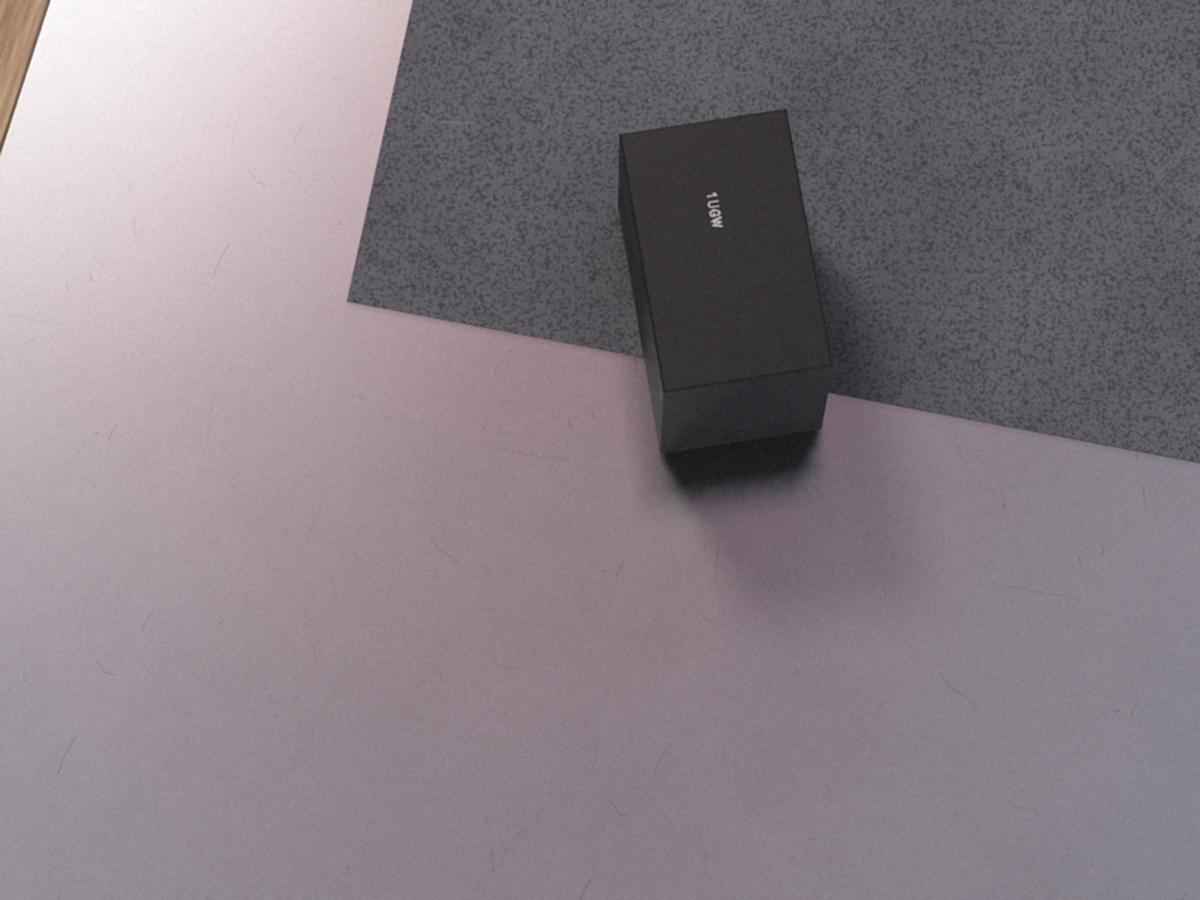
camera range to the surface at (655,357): 1.63 m
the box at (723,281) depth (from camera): 1.63 m
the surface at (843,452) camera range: 1.70 m
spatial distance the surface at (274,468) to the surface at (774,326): 0.20 m
